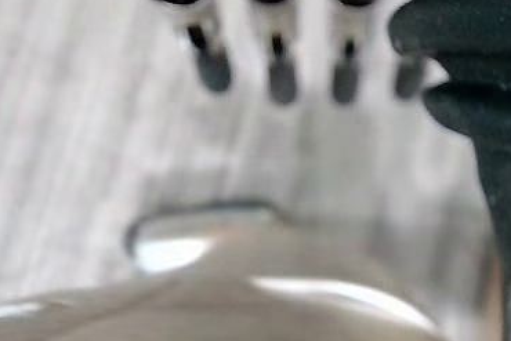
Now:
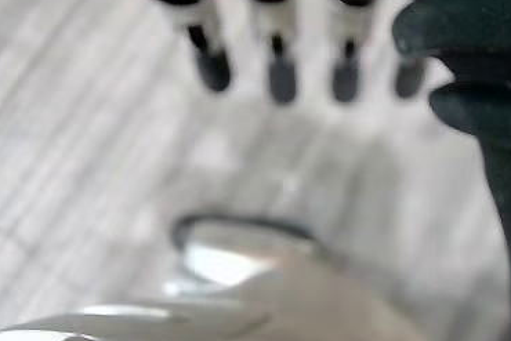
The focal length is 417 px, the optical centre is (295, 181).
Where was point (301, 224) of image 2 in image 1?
[258, 196]
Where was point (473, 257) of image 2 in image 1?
[437, 185]
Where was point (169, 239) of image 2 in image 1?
[128, 246]
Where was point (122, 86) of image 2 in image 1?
[34, 102]
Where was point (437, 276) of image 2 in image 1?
[407, 213]
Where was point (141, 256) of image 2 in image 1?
[104, 270]
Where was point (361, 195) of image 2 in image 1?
[312, 152]
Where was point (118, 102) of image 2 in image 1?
[34, 120]
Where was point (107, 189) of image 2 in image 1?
[48, 212]
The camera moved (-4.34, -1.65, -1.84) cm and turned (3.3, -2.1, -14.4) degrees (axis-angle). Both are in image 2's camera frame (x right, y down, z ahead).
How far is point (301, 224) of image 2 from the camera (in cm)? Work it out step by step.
In image 1: (258, 196)
Lens distortion: small
Without the rotation = (258, 196) rotated by (-3.3, 2.1, 14.4) degrees = (268, 212)
Disparity in x = 268 − 301 = -33 px
Pixels from centre = 268 − 295 = -27 px
Depth = (focal length × move right − pixels from centre × move ahead) / disparity = (417 × (-4.34) − (-27) × (-1.84)) / (-33) = (-1809.78 − 49.68) / (-33) = -1859.46 / (-33) = 56.3 cm
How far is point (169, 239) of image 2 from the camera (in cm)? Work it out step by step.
In image 1: (128, 246)
Lens distortion: small
Without the rotation = (128, 246) rotated by (-3.3, 2.1, 14.4) degrees = (130, 228)
Disparity in x = 130 − 169 = -39 px
Pixels from centre = 130 − 295 = -165 px
Depth = (focal length × move right − pixels from centre × move ahead) / disparity = (417 × (-4.34) − (-165) × (-1.84)) / (-39) = (-1809.78 − 303.6) / (-39) = -2113.38 / (-39) = 54.2 cm
